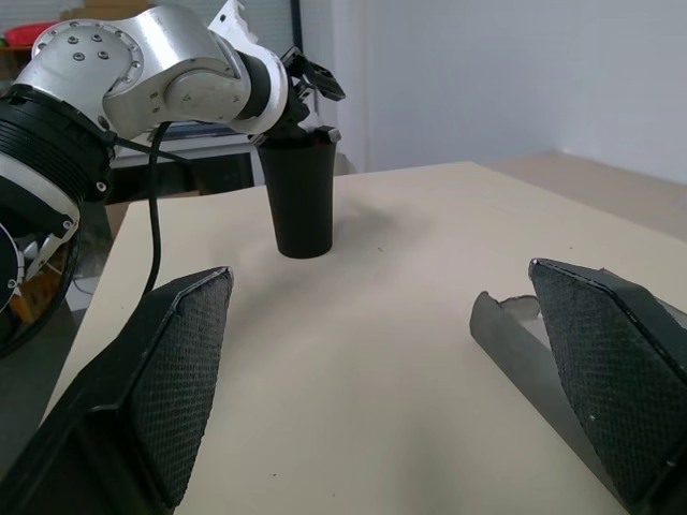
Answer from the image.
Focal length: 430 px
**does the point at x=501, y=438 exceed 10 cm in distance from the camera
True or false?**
True.

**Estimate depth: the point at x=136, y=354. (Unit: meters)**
The depth is 0.061 m.

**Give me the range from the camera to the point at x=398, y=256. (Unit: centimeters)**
42.9 cm or so.

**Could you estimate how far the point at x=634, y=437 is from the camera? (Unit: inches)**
It's 2.6 in away.

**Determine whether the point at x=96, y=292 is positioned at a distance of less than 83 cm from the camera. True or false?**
True.

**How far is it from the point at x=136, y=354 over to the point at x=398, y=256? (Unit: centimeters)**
approx 37.9 cm

